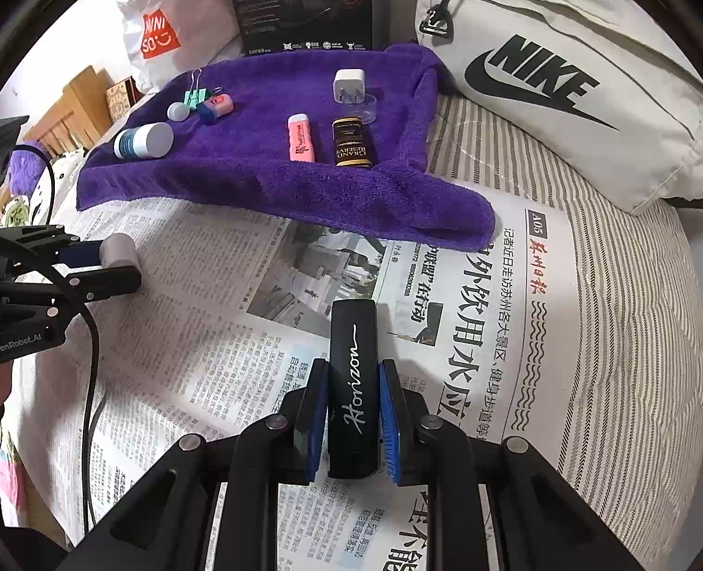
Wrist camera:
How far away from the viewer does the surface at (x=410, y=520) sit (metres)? 0.089 metres or so.
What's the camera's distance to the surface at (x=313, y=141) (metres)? I'd estimate 0.195 metres.
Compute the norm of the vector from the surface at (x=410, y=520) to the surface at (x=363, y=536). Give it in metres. Close to 0.023 metres.
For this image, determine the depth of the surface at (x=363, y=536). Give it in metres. About 0.088 metres from the camera.
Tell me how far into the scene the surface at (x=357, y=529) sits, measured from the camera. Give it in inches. 3.5 inches, roughly.
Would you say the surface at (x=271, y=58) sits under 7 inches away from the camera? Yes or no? no
